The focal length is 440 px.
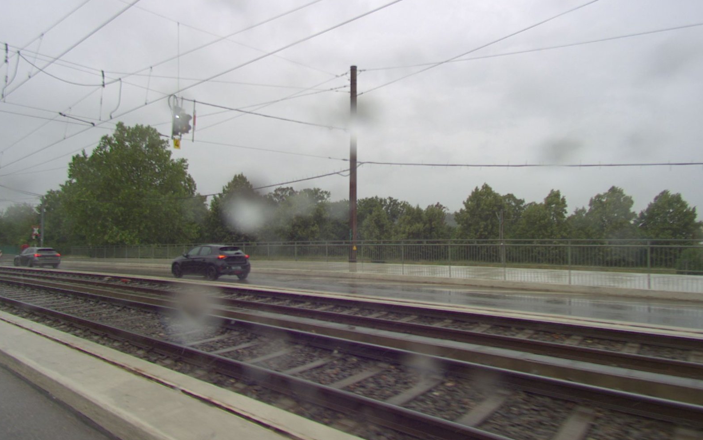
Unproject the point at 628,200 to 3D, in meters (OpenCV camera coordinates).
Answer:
(39.74, -2.65, 66.79)

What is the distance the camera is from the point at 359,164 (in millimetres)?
25839

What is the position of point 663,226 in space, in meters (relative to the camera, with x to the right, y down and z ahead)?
(45.47, 0.91, 68.06)

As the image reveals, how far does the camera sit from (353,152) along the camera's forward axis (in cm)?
2590

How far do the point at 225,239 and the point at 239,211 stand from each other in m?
4.34

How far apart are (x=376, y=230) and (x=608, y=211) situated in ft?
126

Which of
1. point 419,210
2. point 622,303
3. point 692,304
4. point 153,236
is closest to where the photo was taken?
point 692,304

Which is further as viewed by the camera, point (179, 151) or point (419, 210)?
point (419, 210)

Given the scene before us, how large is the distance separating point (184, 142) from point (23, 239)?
2652 inches

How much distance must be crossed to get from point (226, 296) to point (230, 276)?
4772mm

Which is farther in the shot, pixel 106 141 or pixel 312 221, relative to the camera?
pixel 312 221

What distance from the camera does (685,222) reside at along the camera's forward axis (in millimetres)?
67323

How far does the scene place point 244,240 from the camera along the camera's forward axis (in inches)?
2475

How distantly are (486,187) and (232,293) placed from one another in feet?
199

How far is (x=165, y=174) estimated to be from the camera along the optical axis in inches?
1887

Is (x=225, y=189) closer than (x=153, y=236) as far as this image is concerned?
No

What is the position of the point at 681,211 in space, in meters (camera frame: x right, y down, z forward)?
(47.15, -1.12, 67.00)

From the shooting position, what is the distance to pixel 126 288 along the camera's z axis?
1254 centimetres

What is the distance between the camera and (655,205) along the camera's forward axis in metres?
71.9

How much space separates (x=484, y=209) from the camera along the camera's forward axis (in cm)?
6451

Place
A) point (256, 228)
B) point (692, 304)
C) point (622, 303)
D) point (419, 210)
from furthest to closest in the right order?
point (419, 210) > point (256, 228) > point (622, 303) > point (692, 304)

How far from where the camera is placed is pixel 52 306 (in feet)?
32.0

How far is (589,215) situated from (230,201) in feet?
177
